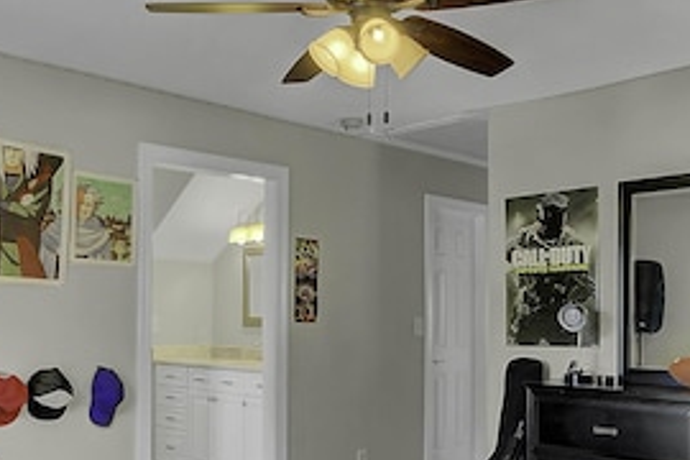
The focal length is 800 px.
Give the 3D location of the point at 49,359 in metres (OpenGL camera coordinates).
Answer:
(-1.40, -0.63, -3.78)

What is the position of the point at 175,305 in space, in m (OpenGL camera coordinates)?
(-1.47, -0.68, -6.92)

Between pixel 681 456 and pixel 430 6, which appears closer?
pixel 430 6

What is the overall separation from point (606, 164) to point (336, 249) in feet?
5.87

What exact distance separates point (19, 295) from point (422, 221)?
112 inches

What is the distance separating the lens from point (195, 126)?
4462 mm

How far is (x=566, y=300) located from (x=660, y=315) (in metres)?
0.53

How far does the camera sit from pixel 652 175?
384 cm

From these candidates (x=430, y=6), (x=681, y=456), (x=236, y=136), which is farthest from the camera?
(x=236, y=136)

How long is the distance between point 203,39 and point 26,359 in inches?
65.7

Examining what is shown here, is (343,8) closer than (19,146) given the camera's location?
Yes

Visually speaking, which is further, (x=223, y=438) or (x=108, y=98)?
(x=223, y=438)

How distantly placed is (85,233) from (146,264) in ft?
1.16

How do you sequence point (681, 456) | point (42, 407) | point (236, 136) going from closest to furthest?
point (681, 456) → point (42, 407) → point (236, 136)

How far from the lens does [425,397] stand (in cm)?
553

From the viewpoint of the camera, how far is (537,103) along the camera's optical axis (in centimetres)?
437

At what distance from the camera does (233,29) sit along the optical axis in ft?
11.3

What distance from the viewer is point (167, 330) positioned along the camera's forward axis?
688 centimetres

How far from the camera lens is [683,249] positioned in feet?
12.0

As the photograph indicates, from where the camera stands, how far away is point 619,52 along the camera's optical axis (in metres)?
3.59

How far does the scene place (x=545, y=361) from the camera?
13.6 feet

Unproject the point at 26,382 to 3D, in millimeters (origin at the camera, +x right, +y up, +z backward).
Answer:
(-1475, -717, -3687)

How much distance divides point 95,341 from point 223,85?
1451 millimetres
